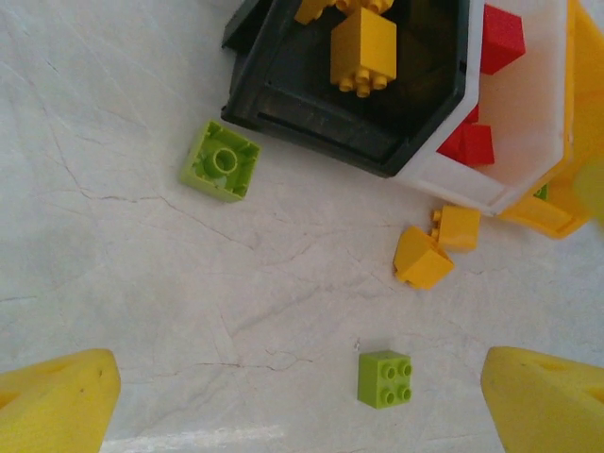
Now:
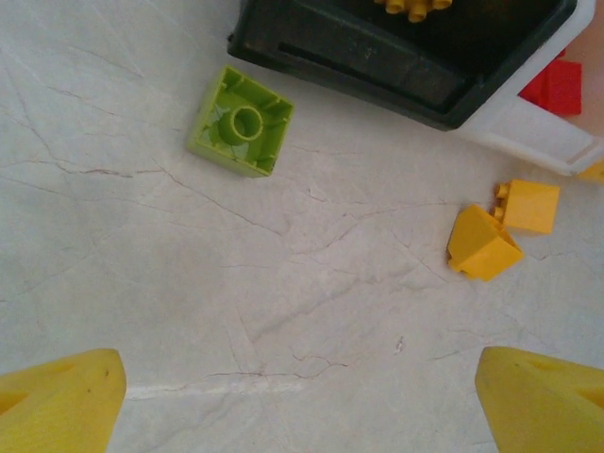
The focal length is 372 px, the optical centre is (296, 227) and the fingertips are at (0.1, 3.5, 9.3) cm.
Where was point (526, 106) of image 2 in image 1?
[445, 160]
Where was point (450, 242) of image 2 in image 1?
[396, 257]
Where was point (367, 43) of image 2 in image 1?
[321, 114]
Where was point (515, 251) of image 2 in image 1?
[446, 262]
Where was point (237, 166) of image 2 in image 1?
[218, 193]
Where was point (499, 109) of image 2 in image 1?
[424, 161]
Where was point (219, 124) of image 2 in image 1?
[204, 161]
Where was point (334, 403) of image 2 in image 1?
[302, 393]
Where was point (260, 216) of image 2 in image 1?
[236, 234]
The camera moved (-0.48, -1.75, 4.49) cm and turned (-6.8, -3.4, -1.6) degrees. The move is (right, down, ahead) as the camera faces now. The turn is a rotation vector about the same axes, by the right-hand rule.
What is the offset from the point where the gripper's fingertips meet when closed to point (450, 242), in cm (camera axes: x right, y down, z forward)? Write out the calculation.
Match in image 1: (396, 257)
Lens distortion: small
Corrected for the turn = (396, 257) rotated by (6.8, 3.4, 1.6) degrees = (419, 216)
Shift in x = 419 - 450 = -31 px
Pixels from centre = 419 - 296 = 123 px
Depth = (focal length * move right - pixels from centre * move ahead) / shift = (372 * (-0.48) - 123 * 4.49) / (-31) = (-178.56 - 552.27) / (-31) = -730.83 / (-31) = 23.6 cm
Right of the camera = (x - centre x) * depth / focal length = (450 - 296) * 23.6 / 372 = 9.8 cm
Down from the camera = (y - centre y) * depth / focal length = (242 - 227) * 23.6 / 372 = 1.0 cm
Offset = (right, down, depth) - fingertips = (9.8, 1.0, 23.6) - (0.1, 3.5, 9.3) = (9.7, -2.5, 14.3) cm
Between the fingers? no
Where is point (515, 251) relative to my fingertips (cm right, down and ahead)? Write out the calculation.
Match in image 1: (446, 262)
Lens distortion: small
Corrected for the turn = (446, 262) rotated by (6.8, 3.4, 1.6) degrees = (471, 223)
Shift in x = 471 - 515 = -44 px
Pixels from centre = 471 - 296 = 175 px
Depth = (focal length * move right - pixels from centre * move ahead) / shift = (372 * (-0.48) - 175 * 4.49) / (-44) = (-178.56 - 785.75) / (-44) = -964.31 / (-44) = 21.9 cm
Right of the camera ~ 13.1 cm
Down from the camera ~ 1.4 cm
Offset = (right, down, depth) - fingertips = (13.1, 1.4, 21.9) - (0.1, 3.5, 9.3) = (13.0, -2.1, 12.6) cm
Between the fingers? no
